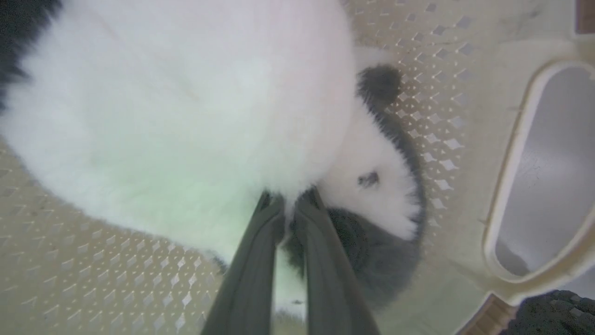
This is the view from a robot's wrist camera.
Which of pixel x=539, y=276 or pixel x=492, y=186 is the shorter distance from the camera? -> pixel x=539, y=276
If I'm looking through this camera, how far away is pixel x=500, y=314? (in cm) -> Somewhere near 10.4 centimetres.
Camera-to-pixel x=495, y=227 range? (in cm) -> Roughly 11.4 centimetres.
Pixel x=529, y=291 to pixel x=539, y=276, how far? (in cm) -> Roughly 0.8 centimetres.
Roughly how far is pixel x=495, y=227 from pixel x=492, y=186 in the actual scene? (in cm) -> Just about 2.1 centimetres.
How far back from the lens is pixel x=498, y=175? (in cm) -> I'd say 11.2 centimetres.
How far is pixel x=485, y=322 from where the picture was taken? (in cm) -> Its depth is about 10.6 centimetres.
